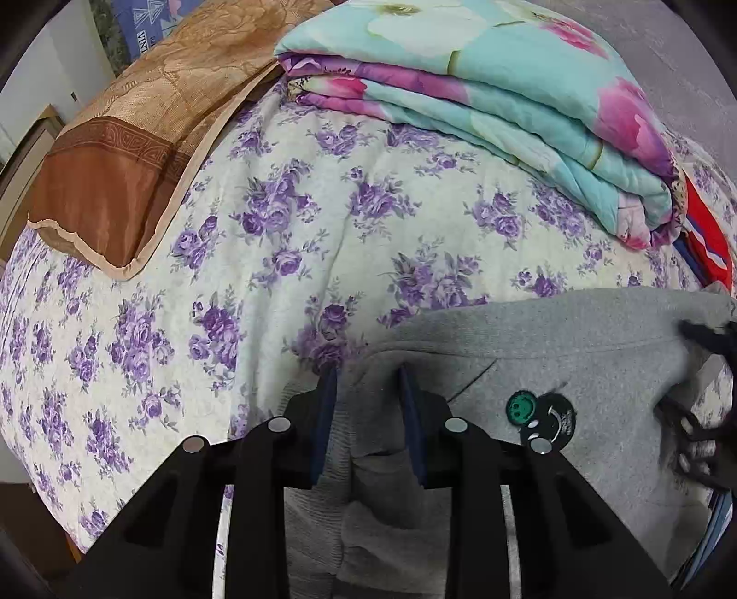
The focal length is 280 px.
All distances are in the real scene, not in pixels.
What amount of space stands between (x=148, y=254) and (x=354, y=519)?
0.801ft

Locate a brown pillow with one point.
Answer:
(129, 152)

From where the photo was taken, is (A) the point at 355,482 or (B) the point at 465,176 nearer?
(A) the point at 355,482

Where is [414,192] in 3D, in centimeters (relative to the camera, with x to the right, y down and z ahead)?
(3.5, -8.0, 19.4)

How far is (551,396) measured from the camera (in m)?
0.156

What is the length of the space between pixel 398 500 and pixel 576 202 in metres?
0.283

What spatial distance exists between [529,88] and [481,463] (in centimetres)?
24.5

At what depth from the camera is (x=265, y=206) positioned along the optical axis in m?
0.185

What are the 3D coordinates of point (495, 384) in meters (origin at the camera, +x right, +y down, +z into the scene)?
(0.081, 0.051, 0.159)

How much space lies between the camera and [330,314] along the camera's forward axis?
167 millimetres

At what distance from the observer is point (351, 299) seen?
170 mm

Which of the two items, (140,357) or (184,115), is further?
(184,115)

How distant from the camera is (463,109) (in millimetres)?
192

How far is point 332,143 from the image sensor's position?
0.211m

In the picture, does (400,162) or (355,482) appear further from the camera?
(400,162)

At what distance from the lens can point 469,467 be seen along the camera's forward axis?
62 millimetres

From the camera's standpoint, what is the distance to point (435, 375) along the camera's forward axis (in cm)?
16.0

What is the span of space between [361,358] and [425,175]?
0.473 feet
